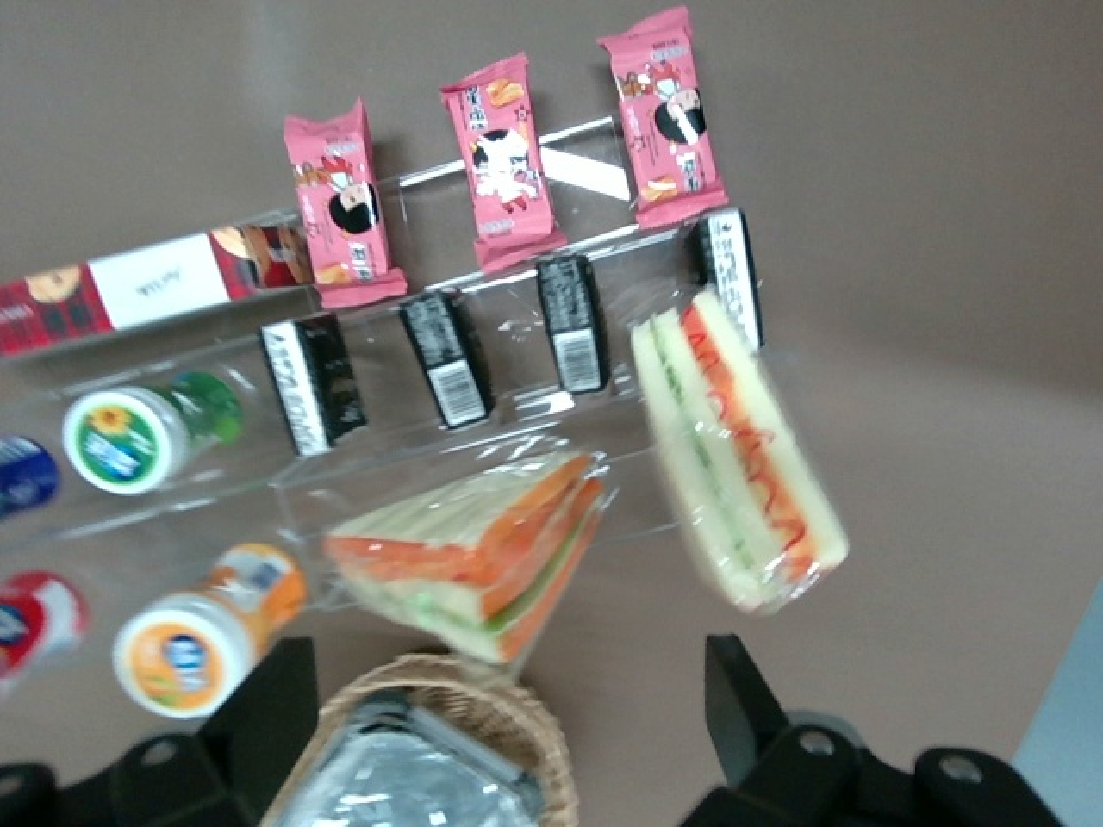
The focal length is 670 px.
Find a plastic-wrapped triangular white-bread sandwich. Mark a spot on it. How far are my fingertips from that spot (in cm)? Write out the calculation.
Where the fingertips would meet: pixel (517, 642), depth ≈ 15.5 cm
Plastic-wrapped triangular white-bread sandwich: pixel (760, 524), depth ≈ 26.3 cm
Forward = object depth - fingertip depth = 26.3 - 15.5 = 10.8 cm
Right of the fingertips ≈ 9.0 cm
Down from the fingertips ≈ -1.0 cm
Total distance = √(forward² + right² + down²) = √(10.8² + 9.0² + (-1.0)²) = 14.1 cm
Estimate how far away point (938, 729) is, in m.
0.55
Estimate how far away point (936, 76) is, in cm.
45.3
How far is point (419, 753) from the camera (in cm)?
46.5
